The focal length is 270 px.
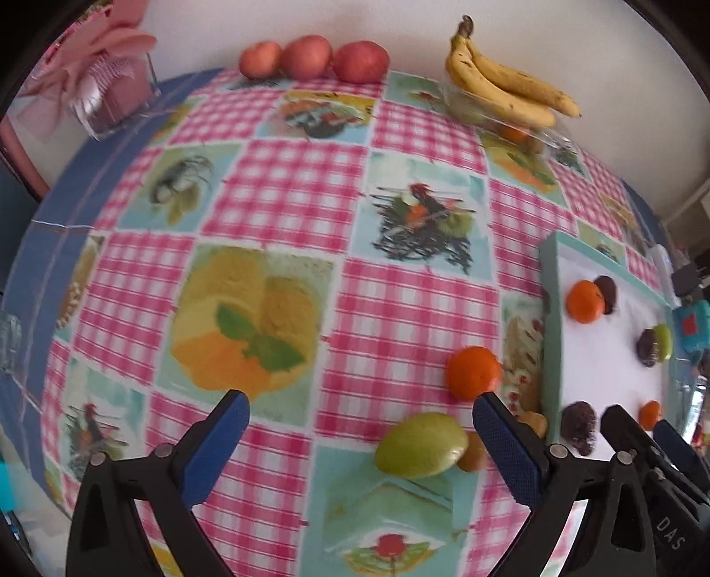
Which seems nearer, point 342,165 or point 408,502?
point 408,502

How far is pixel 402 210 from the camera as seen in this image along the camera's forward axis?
206 mm

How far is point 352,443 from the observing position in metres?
0.151

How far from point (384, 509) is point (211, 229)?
0.235m

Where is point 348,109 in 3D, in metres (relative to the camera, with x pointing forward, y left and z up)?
(0.242, 0.013, 0.226)

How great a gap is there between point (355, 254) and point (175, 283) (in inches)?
5.41

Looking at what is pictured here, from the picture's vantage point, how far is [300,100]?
0.797 feet

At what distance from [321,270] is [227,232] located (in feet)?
0.271

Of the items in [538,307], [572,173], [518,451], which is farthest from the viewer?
[572,173]

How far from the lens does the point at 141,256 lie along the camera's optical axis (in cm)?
17.3

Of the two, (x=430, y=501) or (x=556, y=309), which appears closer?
(x=430, y=501)

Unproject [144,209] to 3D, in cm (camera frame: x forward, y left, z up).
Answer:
(18.7, 20.6, 9.9)

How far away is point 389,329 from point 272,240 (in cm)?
10.6

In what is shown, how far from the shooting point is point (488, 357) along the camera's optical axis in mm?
149

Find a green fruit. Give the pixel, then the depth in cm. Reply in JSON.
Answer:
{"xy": [420, 445], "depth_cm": 12.4}

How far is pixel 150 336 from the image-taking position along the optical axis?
156 millimetres

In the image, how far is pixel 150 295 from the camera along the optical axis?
6.47 inches

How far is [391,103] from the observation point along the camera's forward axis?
260mm

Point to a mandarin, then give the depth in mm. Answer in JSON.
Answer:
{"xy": [473, 374], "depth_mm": 144}
